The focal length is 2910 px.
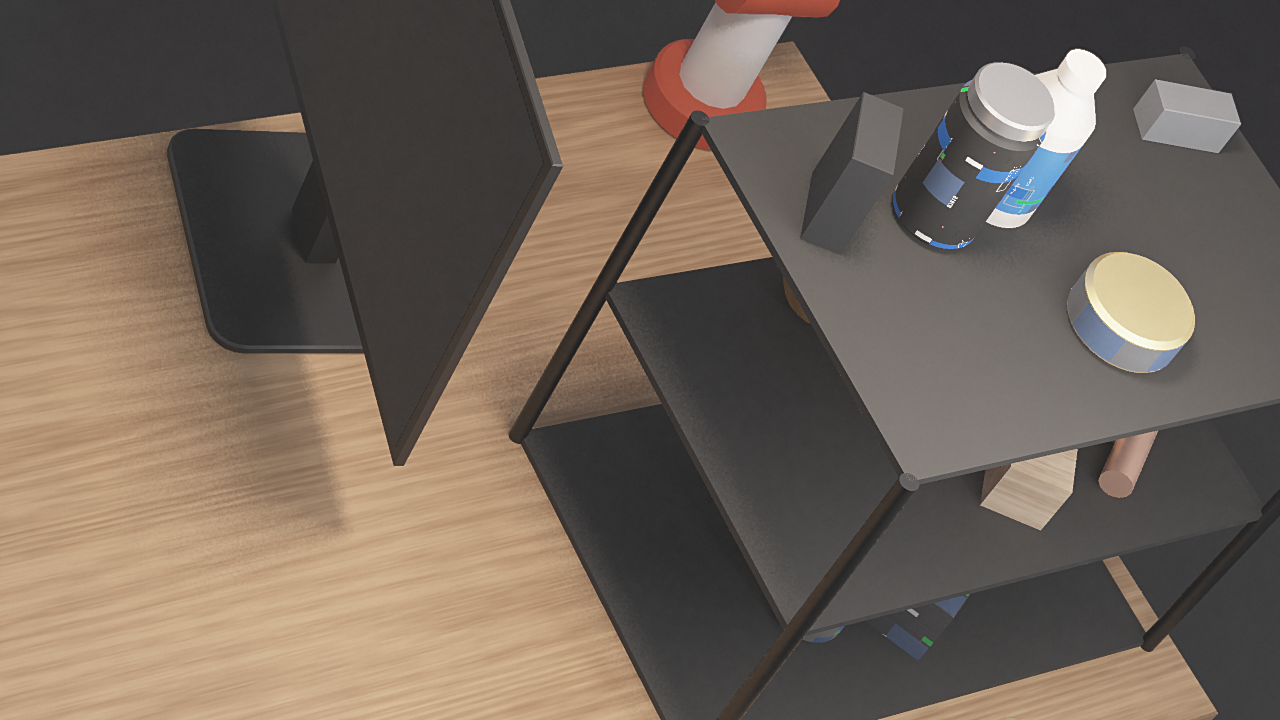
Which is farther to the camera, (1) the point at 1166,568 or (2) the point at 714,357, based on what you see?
(1) the point at 1166,568

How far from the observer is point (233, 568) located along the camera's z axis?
82.97 inches

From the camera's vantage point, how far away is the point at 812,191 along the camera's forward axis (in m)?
1.98

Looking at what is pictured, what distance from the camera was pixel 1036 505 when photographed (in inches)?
83.90

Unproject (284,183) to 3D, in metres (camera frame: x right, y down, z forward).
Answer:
(-0.286, -0.142, 2.336)

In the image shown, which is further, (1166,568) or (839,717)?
(1166,568)

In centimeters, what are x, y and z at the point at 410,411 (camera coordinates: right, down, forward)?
(-16.3, 3.7, 206.9)

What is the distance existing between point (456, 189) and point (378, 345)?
0.18 meters

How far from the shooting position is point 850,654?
2.26 meters

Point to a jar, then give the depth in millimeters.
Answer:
(974, 155), 1935 millimeters

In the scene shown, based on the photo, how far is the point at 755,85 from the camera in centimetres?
257.6

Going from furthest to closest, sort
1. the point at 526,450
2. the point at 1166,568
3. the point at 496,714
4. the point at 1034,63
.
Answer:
the point at 1034,63
the point at 1166,568
the point at 526,450
the point at 496,714

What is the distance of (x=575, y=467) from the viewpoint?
227.3 cm

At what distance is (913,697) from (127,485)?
62.7cm

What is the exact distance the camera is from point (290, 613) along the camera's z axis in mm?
2102

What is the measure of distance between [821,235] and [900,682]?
0.46 m

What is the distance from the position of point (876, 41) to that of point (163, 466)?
1.85m

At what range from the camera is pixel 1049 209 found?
2.08 meters

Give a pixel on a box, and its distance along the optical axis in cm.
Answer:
(852, 173), 191.2 cm
